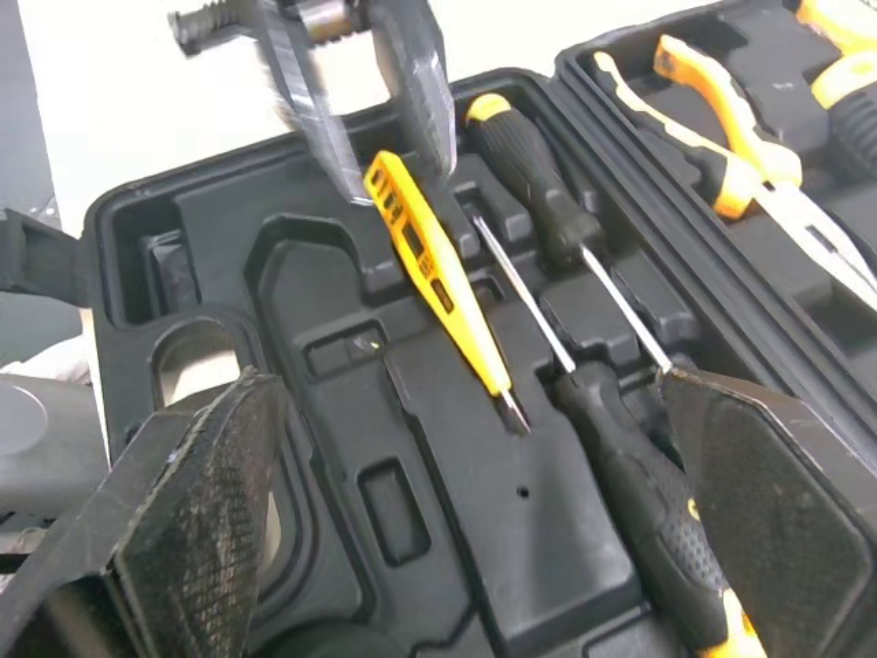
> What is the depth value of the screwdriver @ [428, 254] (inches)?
approx. 7.3 inches
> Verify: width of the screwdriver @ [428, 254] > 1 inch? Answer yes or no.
no
